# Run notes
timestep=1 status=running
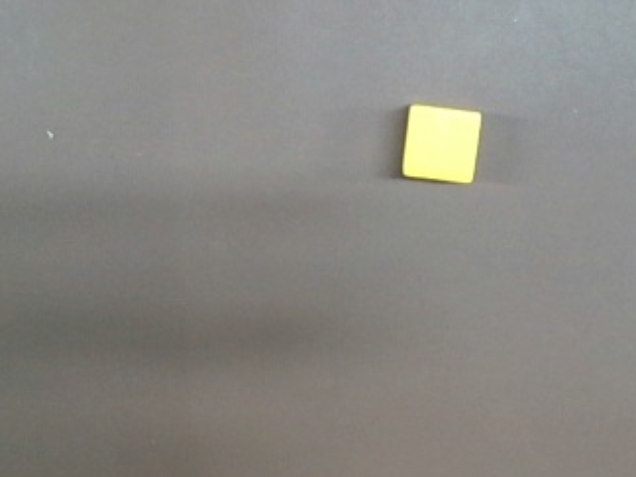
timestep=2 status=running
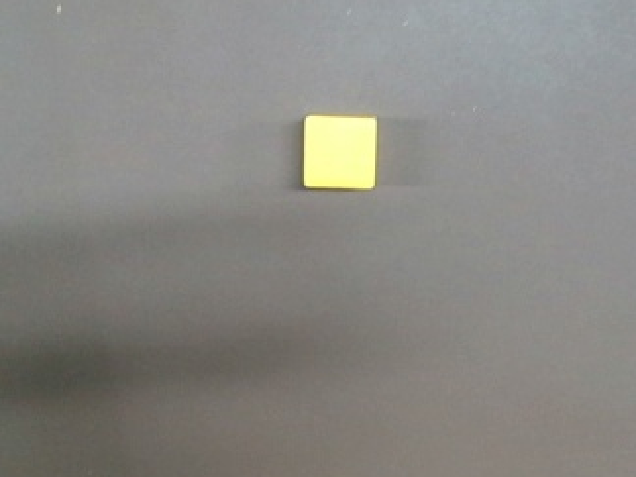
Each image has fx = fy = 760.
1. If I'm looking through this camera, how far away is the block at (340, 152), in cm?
roughly 54.1cm
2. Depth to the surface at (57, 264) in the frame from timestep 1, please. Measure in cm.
roughly 62.9cm
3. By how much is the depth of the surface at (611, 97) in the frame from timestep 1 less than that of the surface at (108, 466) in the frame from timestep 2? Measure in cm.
9.0cm
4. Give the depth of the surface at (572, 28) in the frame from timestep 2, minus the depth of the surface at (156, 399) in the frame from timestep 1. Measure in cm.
-8.5cm
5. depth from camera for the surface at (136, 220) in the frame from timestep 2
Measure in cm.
roughly 60.6cm
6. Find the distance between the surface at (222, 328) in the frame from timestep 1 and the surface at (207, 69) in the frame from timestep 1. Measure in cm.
roughly 20.3cm
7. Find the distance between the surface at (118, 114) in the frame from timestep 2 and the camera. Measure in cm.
roughly 59.2cm
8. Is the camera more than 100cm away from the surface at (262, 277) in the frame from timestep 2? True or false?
false
